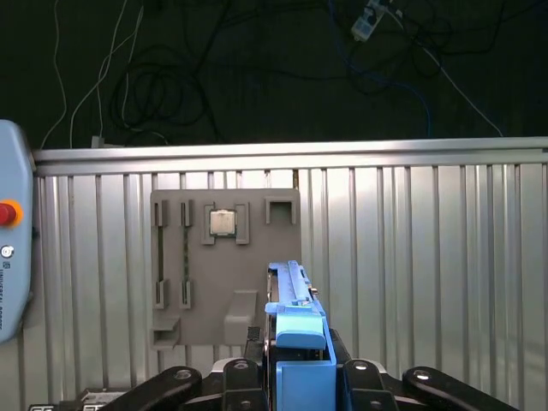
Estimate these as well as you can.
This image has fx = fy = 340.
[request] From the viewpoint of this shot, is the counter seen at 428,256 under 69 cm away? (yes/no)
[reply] Yes.
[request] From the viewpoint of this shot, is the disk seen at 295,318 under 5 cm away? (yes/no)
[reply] No.
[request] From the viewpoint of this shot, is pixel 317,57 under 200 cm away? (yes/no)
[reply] Yes.
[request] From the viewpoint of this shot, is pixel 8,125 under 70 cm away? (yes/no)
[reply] Yes.
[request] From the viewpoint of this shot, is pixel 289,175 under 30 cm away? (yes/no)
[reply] No.
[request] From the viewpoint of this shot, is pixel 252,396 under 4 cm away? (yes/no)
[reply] No.
